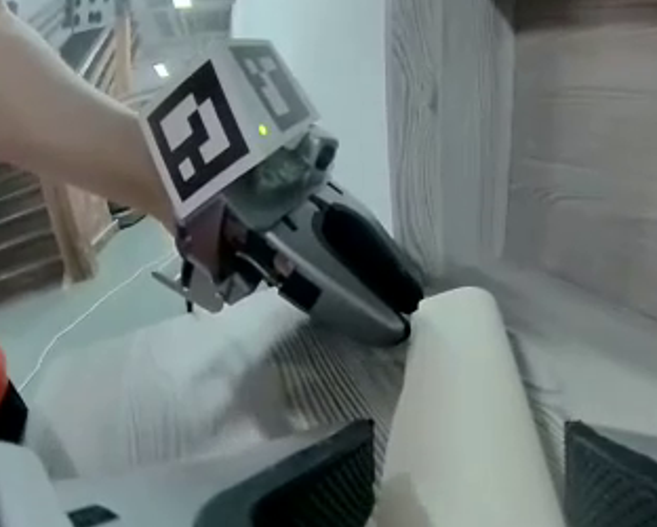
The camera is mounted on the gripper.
Check whether the distance from the camera to pixel column 281, row 129 is below 30 cm. Reply YES or NO.
YES

Pixel column 300, row 169 is it farther from camera than pixel column 365, row 218? Reply YES or NO.
NO

distance camera pixel column 220, row 262
Use centimetres.
about 18.8 cm

What distance separates pixel column 331, row 262 from pixel column 365, row 218 in centimetres?
about 5.9 cm

How far is pixel column 331, row 262 from where the picture was taken in centimetres?
about 19.1 cm

Based on this photo, what's the distance between pixel column 281, row 129 and pixel column 300, row 169 in centimetres?
about 3.2 cm

How far into the scene is pixel column 521, row 340, counting from the camera in centimetres?
about 20.0 cm

the depth at pixel column 653, row 224 in centimetres?
about 14.9 cm

